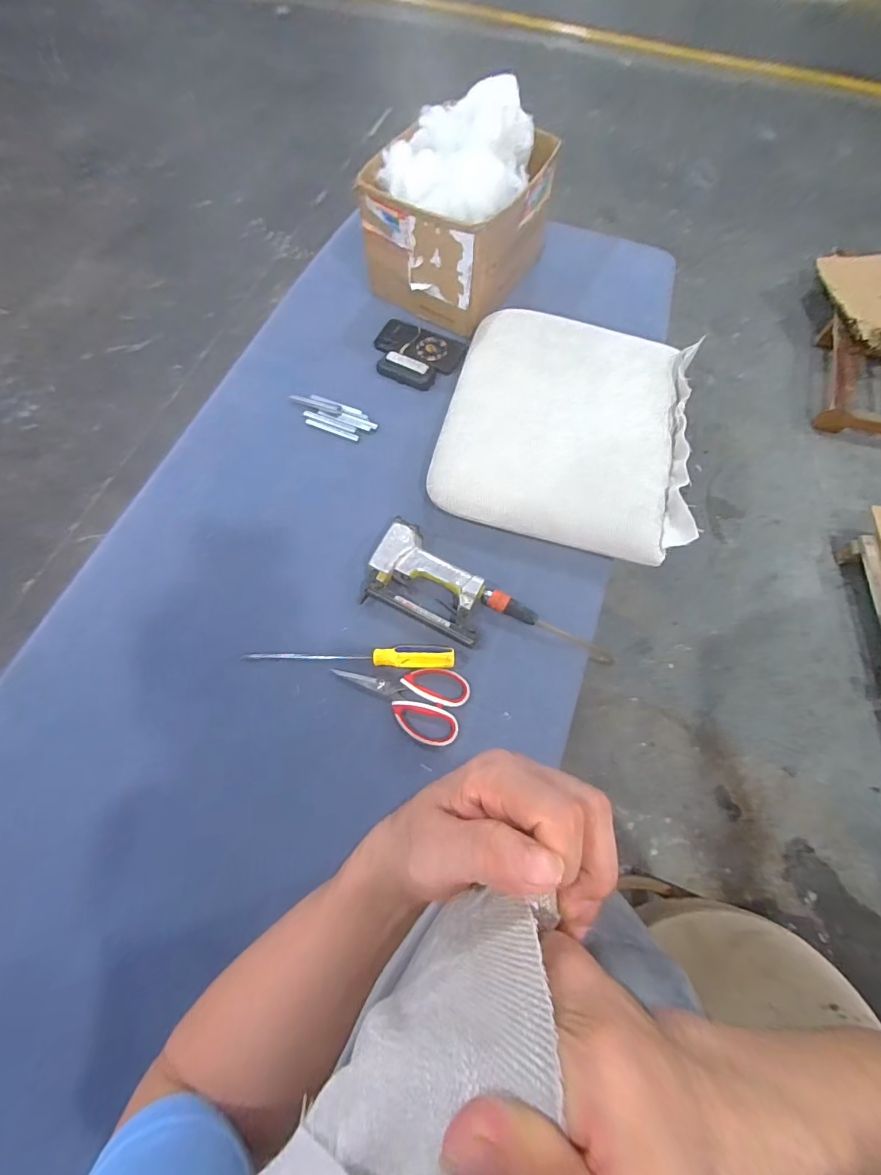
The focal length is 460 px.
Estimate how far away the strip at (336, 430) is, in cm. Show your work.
Opposite edges: (306, 419), (359, 439)
Actual span parallel to the image plane ≈ 10.0 cm
Span in pixels = √((359 − 306)² + (439 − 419)²) = 57 px
Depth = focal length × actual span / span in pixels = 460 × 10.0 / 57 = 80.7 cm
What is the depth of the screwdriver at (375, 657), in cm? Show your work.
Opposite edges: (243, 657), (456, 657)
Actual span parallel to the image plane ≈ 30.0 cm
Span in pixels = 456 − 243 = 213 px
Depth = focal length × actual span / span in pixels = 460 × 30.0 / 213 = 64.8 cm
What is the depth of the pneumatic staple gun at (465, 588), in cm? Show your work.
Opposite edges: (389, 525), (533, 626)
Actual span parallel to the image plane ≈ 25.8 cm
Span in pixels = √((533 − 389)² + (626 − 525)²) = 176 px
Depth = focal length × actual span / span in pixels = 460 × 25.8 / 176 = 67.4 cm
